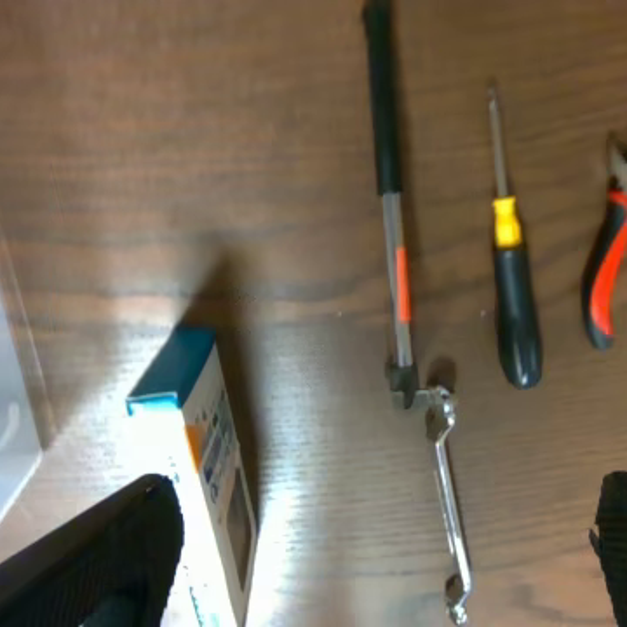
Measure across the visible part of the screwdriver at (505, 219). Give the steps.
True size: about 14.6 cm
Edge pixels: (491, 88), (524, 387)
Size in the image = sqrt((524 - 491)^2 + (387 - 88)^2) = 301 px
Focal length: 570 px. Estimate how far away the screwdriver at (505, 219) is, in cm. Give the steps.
Distance from the camera = focal length * true size / size in the image = 570 * 14.6 / 301 = 27.6 cm
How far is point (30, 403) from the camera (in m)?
0.290
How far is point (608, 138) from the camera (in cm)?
27.3
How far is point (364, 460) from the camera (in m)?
0.317
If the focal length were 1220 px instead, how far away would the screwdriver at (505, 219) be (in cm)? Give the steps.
Distance from the camera = focal length * true size / size in the image = 1220 * 14.6 / 301 = 59.2 cm
